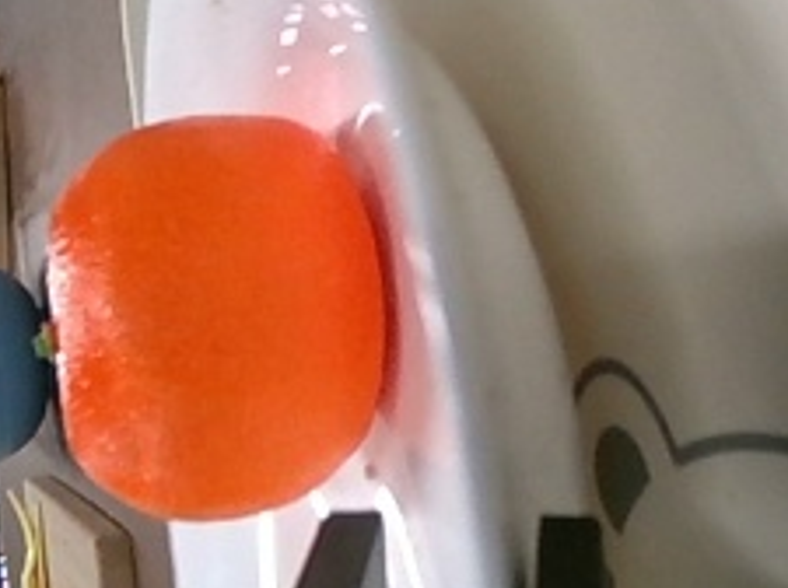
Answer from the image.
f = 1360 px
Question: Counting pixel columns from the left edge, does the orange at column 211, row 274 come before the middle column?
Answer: Yes.

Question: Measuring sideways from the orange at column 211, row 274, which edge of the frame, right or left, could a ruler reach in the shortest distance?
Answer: Left.

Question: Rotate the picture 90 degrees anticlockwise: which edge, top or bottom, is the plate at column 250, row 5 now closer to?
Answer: Bottom.

